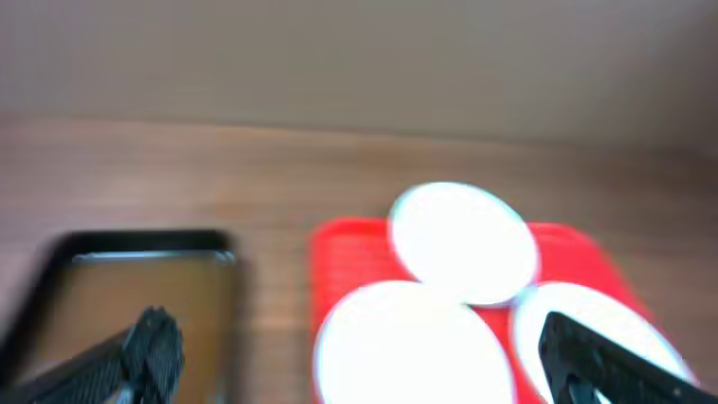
What's the depth to point (348,331)?
=> Point (348,331) lies at roughly 402 mm from the camera.
Which of point (341,109) and point (263,281) is at the greater distance from the camera?
=> In this photo, of point (341,109) and point (263,281), the more distant one is point (341,109).
distance from camera to point (98,126)?
=> The range from the camera to point (98,126) is 575 mm.
Which has more distance from the camera: point (137,227) or point (496,137)?
=> Seen from the camera, of point (496,137) and point (137,227) the further one is point (496,137).
